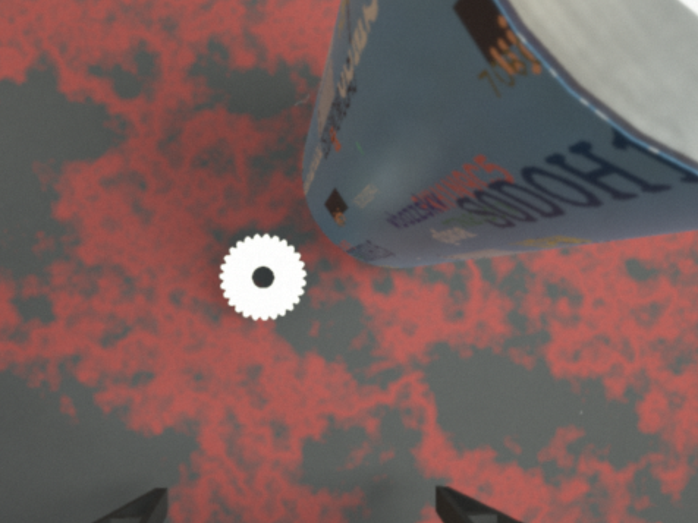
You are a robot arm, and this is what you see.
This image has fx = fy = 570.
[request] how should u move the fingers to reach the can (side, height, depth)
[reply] Head 0.011 meters to the right, 0.067 meters up and 0.104 meters back.
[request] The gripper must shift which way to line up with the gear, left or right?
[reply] Left, judging by the image.
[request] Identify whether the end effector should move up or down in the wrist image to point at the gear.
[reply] Move the hand up.
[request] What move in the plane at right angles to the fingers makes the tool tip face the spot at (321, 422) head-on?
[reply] Adjust 0.006 meters to the right and 0.014 meters up.
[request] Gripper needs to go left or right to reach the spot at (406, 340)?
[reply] Easy: right.
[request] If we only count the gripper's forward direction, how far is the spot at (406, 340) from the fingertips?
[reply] Close to 0.022 meters.
